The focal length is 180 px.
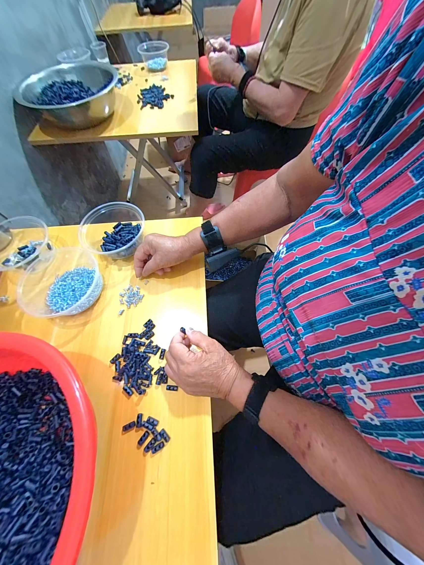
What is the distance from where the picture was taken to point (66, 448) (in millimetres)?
265

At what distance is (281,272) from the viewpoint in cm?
23.2

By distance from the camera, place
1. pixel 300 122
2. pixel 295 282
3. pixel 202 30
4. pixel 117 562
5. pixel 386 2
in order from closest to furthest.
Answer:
pixel 295 282 → pixel 117 562 → pixel 300 122 → pixel 386 2 → pixel 202 30

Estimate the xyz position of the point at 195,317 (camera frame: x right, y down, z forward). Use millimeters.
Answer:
(-33, 70, 371)

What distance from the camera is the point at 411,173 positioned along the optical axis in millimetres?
136

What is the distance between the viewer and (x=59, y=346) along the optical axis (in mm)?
349

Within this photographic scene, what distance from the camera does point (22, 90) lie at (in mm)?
565

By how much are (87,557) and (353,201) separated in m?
0.517

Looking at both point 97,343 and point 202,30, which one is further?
point 202,30

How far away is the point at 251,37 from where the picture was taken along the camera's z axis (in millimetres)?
1302

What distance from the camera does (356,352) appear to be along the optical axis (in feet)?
0.553

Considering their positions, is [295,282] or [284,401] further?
[284,401]

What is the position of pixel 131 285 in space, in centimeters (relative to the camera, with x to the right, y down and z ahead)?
(-17.1, 0.6, 39.2)

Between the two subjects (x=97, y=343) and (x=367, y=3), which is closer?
(x=97, y=343)

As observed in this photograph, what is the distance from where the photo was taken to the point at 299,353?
0.248m

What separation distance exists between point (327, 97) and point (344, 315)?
0.860 metres

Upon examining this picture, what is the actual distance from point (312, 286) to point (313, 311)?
2.7cm

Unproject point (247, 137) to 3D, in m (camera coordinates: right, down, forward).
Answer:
(0.138, -0.558, 0.710)

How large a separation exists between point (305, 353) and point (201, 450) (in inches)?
8.65

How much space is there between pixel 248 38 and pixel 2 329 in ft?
6.935

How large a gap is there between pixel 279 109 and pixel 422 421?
83.1 centimetres

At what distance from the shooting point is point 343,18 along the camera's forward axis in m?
0.470

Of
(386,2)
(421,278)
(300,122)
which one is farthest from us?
(386,2)
